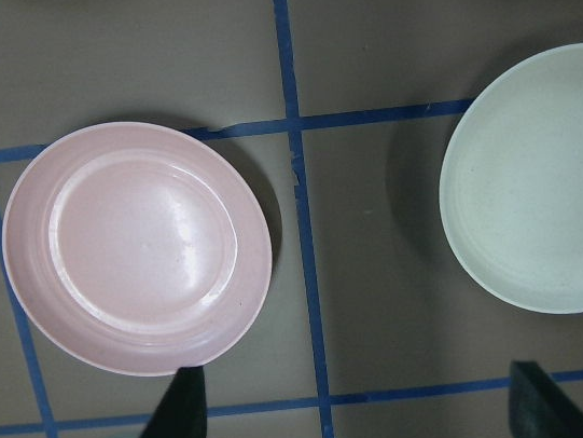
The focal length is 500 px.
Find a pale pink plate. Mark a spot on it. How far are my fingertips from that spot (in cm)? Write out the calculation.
Where the fingertips would meet: pixel (354, 375), depth ≈ 16.0 cm
Pale pink plate: pixel (138, 247), depth ≈ 34.8 cm
Forward = object depth - fingertip depth = 34.8 - 16.0 = 18.8 cm
Right of the fingertips ≈ -13.7 cm
Down from the fingertips ≈ -2.1 cm
Straight-line distance = √(forward² + right² + down²) = √(18.8² + (-13.7)² + (-2.1)²) = 23.4 cm
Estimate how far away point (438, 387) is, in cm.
38.5
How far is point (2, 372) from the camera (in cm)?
38.3
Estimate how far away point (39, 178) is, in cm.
33.3
